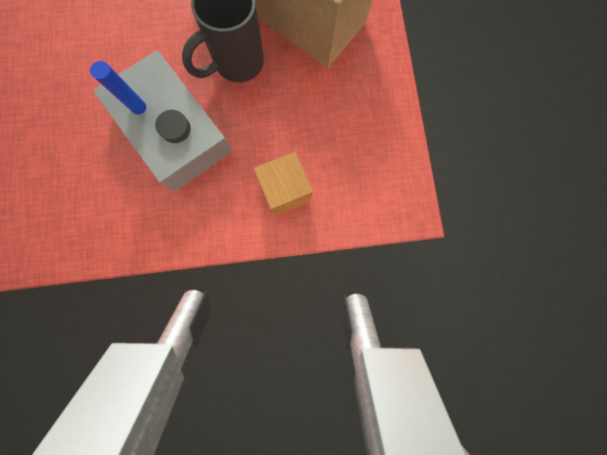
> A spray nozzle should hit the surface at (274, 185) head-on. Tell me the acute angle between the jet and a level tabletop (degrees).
90°
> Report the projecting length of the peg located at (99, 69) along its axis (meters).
0.057 metres
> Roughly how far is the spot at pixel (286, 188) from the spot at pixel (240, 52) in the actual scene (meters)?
0.166 metres
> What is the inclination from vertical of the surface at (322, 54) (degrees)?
0°
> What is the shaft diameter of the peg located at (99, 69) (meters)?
0.018 metres
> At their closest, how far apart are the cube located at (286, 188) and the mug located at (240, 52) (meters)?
0.132 metres
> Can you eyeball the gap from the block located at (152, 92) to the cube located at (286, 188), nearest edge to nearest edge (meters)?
0.052 metres
